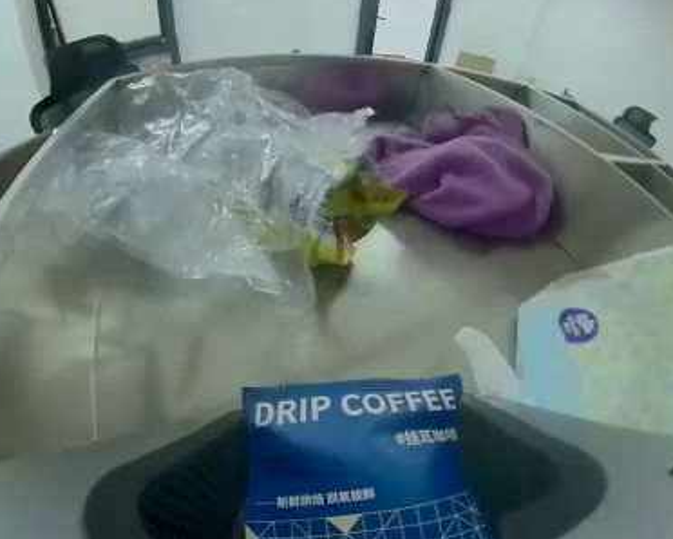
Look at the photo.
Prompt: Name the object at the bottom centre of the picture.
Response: It is a blue packet labelled "DRIP COFFEE".

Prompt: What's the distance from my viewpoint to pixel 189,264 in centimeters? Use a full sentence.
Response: The camera depth at pixel 189,264 is 12.8 cm.

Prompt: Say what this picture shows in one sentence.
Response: A gripper holds a packet over a grey surface with clear plastic, a crumpled cloth and other items on it, in what looks like an office.

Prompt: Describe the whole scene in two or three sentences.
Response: A wide-angle view looks across a grey surface in a room with pale walls and dark chairs in the background. Crumpled clear plastic and a yellow-green wrapper lie on the left and in the middle, with a purple cloth beside them. A pale blue and green package sits at the right, and a blue packet is between the dark gripper fingers at the front.

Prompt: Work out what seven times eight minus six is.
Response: Fifty

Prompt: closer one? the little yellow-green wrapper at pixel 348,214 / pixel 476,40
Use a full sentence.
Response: Of pixel 476,40 and the little yellow-green wrapper at pixel 348,214, the one nearer the lens is the little yellow-green wrapper at pixel 348,214.

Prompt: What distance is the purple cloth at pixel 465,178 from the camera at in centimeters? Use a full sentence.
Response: The camera is separated from the purple cloth at pixel 465,178 by 18.5 cm.

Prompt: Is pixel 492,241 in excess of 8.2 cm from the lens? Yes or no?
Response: Yes

